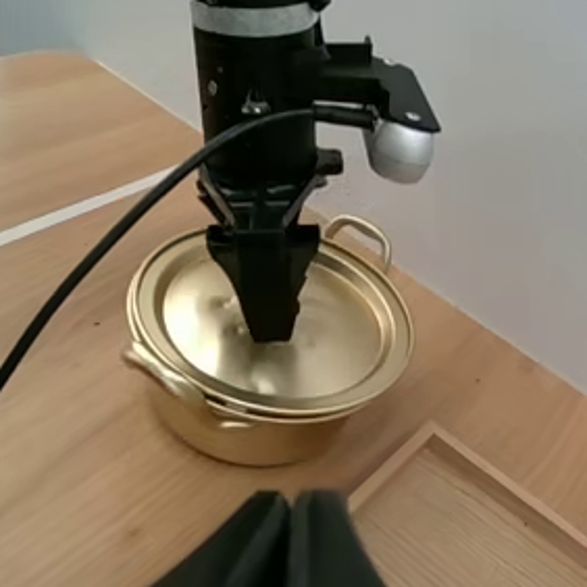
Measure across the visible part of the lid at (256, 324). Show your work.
Physical span ≈ 16.7 cm
Edge pixels: (130, 316), (413, 335)
Apparent span = √((413 − 130)² + (335 − 316)²) = 284 px
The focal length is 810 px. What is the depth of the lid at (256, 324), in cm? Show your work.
Depth = focal length × physical span / apparent span = 810 × 16.7 / 284 = 47.6 cm
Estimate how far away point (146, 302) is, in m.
0.463
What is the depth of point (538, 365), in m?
0.642
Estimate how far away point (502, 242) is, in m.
0.617
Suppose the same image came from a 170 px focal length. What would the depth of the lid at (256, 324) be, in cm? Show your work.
Depth = focal length × physical span / apparent span = 170 × 16.7 / 284 = 10.0 cm
